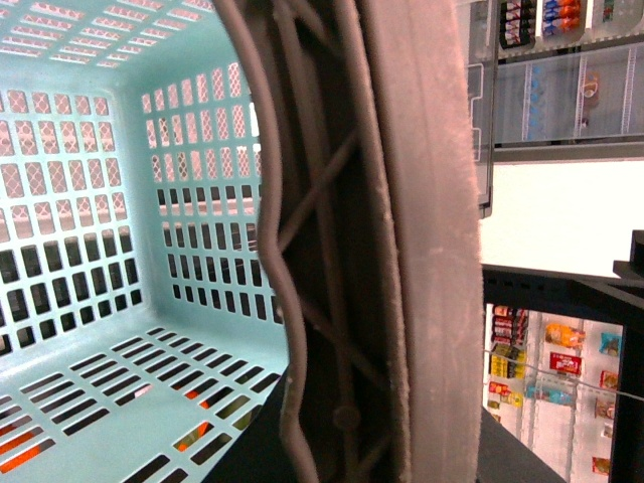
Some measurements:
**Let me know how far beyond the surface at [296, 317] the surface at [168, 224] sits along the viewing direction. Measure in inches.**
9.9 inches

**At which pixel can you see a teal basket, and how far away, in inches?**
[122, 201], 12.6 inches

